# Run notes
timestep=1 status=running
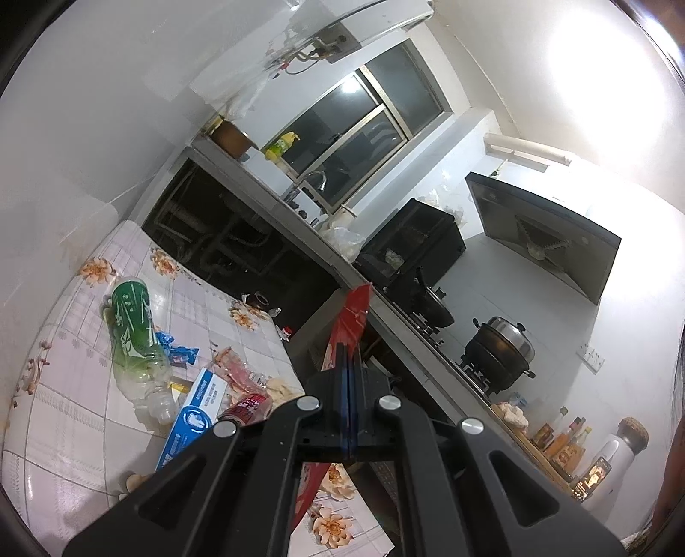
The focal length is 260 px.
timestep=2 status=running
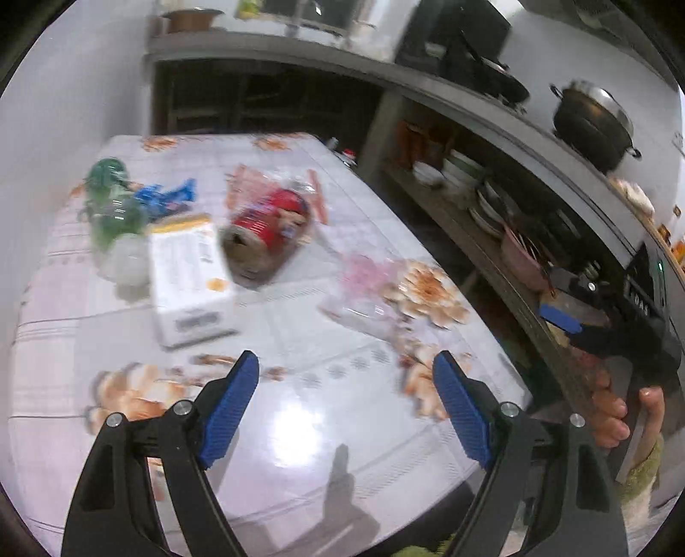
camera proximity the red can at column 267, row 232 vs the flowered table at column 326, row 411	The flowered table
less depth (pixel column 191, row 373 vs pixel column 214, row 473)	Pixel column 214, row 473
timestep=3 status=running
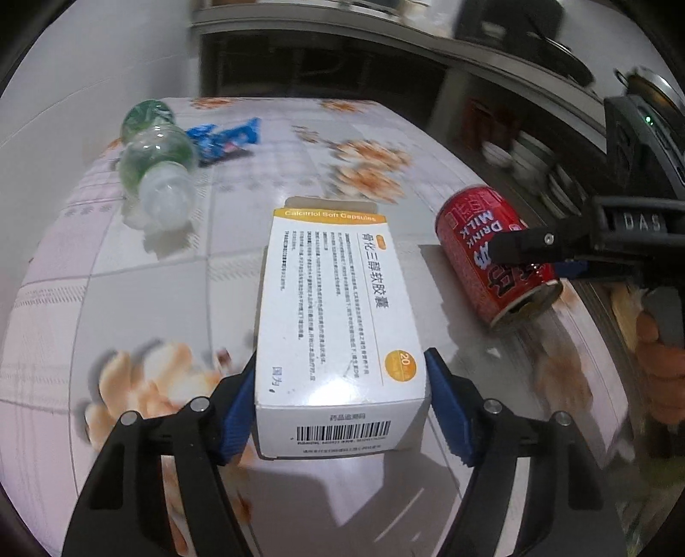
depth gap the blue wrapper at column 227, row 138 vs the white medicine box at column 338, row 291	10.3 cm
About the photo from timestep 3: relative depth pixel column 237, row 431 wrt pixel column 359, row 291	-4.8 cm
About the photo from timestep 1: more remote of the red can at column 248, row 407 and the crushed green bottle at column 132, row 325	The red can
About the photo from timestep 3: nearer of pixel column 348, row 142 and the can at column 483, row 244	The can at column 483, row 244
